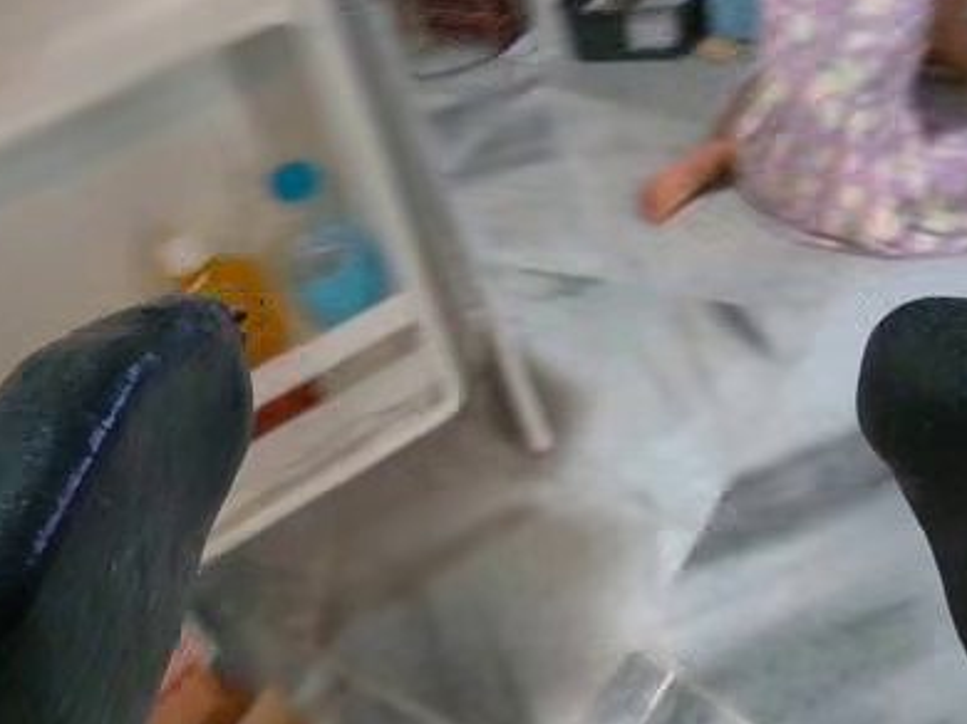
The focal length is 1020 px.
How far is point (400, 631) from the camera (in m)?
0.96
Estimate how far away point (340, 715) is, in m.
0.91
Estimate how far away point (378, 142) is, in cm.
64.7
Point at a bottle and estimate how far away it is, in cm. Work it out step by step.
Pixel: (335, 273)
Opposite edges: (281, 167), (355, 313)
Apparent span = √((355 − 281)² + (313 − 167)²) = 164 px
Actual span ≈ 11.2 cm
Distance from the camera = focal length × actual span ÷ apparent span = 1020 × 11.2 ÷ 164 = 69.7 cm
